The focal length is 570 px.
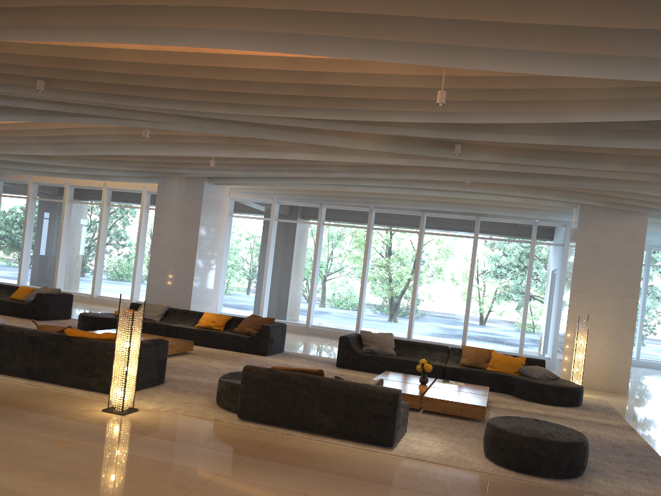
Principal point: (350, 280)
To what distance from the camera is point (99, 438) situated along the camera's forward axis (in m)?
4.92

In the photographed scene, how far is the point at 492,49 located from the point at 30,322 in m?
10.5

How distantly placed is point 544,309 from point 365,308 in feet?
14.8

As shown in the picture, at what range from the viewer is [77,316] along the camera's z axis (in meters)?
13.5

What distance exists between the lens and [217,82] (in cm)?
686

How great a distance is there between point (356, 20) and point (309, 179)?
7.39m

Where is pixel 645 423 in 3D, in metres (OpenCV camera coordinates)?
(4.31, 2.08, 8.36)

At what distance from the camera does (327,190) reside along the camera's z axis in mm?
14403

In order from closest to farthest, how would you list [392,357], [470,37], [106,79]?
[470,37] < [106,79] < [392,357]

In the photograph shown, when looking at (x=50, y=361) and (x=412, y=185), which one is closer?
(x=50, y=361)

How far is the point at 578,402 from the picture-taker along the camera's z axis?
8925 millimetres

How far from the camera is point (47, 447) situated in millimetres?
4572

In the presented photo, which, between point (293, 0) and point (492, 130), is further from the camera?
point (492, 130)

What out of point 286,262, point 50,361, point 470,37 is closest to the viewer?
point 470,37

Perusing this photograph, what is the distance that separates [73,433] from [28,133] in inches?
353

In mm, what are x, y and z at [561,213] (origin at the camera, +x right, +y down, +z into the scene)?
(4817, -1543, 13072)

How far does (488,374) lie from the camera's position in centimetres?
949

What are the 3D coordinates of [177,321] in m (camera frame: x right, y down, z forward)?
(-3.53, 0.82, 11.66)

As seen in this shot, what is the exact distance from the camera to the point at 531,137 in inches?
275

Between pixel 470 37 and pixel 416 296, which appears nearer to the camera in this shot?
pixel 470 37

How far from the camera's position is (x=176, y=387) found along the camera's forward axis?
23.5ft

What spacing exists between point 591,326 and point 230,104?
26.4ft

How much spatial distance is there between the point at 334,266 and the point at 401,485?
11054mm
